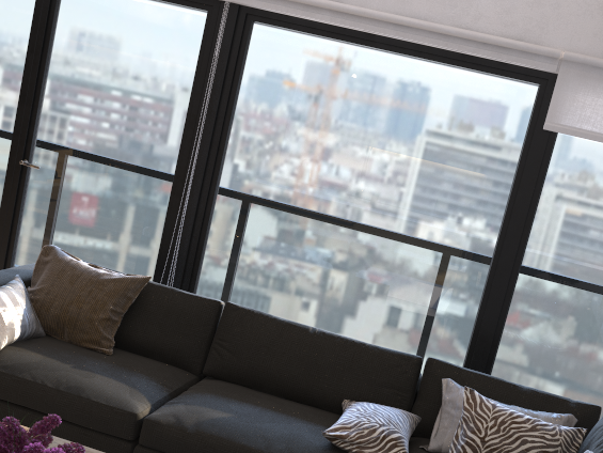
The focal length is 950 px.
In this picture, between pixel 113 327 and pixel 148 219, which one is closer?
pixel 113 327

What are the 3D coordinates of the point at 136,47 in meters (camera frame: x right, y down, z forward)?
(-0.85, -0.92, 4.96)

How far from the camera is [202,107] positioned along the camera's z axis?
4835 mm

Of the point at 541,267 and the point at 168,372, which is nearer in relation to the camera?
the point at 168,372

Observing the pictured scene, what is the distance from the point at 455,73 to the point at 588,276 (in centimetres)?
116

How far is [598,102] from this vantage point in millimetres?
4338

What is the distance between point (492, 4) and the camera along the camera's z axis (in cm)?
443

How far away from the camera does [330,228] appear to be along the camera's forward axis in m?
4.78

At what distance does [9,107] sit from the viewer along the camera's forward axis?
202 inches

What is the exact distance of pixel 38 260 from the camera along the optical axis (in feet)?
14.7

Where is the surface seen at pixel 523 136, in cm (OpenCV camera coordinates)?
(105, -43, 452)

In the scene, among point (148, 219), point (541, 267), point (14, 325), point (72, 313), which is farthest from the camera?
point (148, 219)

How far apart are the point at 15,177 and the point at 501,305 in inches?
104

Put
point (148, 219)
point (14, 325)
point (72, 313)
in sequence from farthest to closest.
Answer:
point (148, 219)
point (72, 313)
point (14, 325)

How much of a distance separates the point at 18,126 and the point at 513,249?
2.67 m

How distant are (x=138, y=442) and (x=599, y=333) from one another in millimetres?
2239

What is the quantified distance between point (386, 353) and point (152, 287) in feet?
3.77

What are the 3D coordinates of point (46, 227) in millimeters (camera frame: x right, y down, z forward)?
(-1386, 4, 5157)

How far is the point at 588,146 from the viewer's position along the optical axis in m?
4.45

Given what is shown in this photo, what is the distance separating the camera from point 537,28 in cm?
439

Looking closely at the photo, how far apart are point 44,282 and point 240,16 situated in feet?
5.33

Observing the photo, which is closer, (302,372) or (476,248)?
(302,372)

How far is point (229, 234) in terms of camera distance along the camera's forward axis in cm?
491
